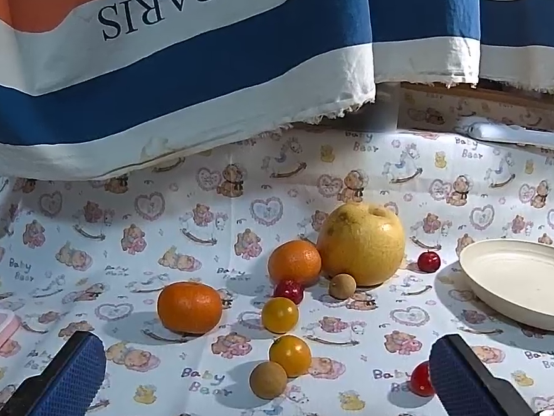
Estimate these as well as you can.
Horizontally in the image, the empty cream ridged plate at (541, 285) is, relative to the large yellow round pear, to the right.
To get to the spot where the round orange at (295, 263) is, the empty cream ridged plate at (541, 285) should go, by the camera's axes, 271 mm left, 31 mm up and 14 mm forward.
